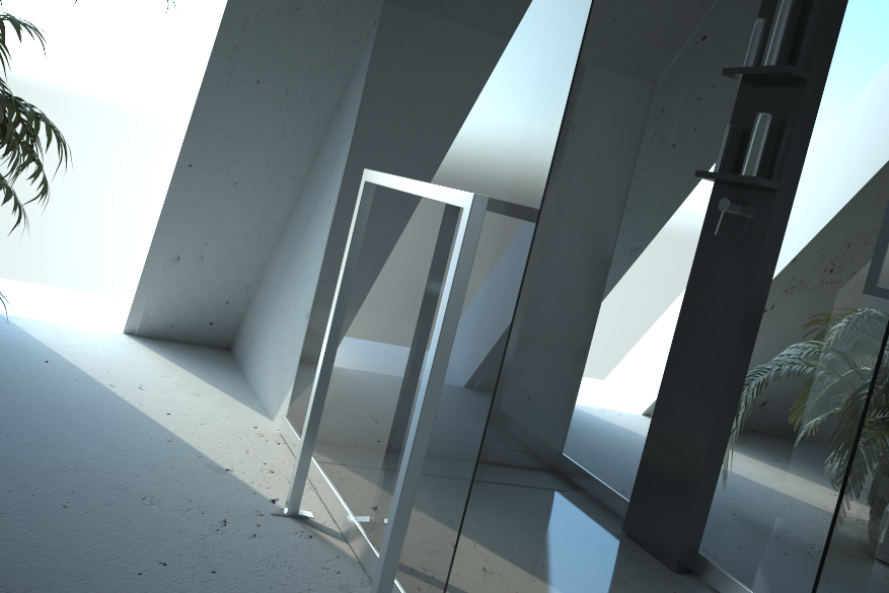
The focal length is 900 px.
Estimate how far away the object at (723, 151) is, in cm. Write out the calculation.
Edge pixels: (729, 122), (719, 172)
Physical span: about 14.3 cm
Span in the image = sqrt((729 - 719)^2 + (172 - 122)^2) = 51 px
Distance = focal length * physical span / span in the image = 900 * 14.3 / 51 = 252.4 cm
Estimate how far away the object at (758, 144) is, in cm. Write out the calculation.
Edge pixels: (765, 112), (747, 176)
Physical span: about 17.7 cm
Span in the image = sqrt((765 - 747)^2 + (176 - 112)^2) = 66 px
Distance = focal length * physical span / span in the image = 900 * 17.7 / 66 = 241.4 cm
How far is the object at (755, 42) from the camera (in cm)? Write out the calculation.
Edge pixels: (762, 18), (750, 67)
Physical span: about 13.9 cm
Span in the image = sqrt((762 - 750)^2 + (67 - 18)^2) = 50 px
Distance = focal length * physical span / span in the image = 900 * 13.9 / 50 = 250.2 cm
